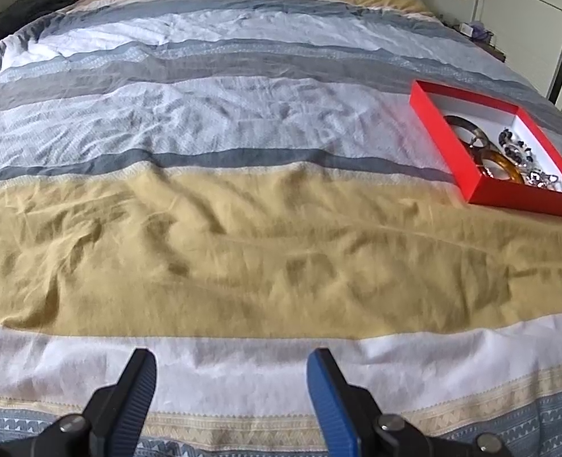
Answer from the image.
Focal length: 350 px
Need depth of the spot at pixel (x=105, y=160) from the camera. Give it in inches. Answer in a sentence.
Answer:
From the lens, the spot at pixel (x=105, y=160) is about 12.3 in away.
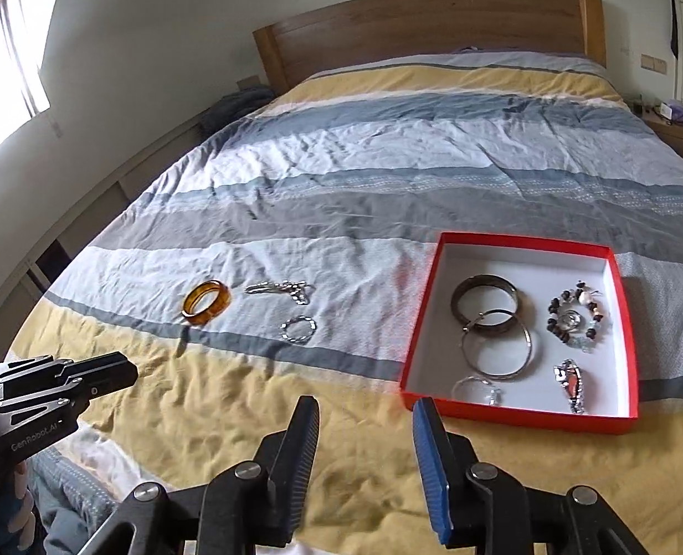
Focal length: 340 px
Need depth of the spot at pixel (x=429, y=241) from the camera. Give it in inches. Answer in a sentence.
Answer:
From the lens, the spot at pixel (x=429, y=241) is about 17.1 in away.
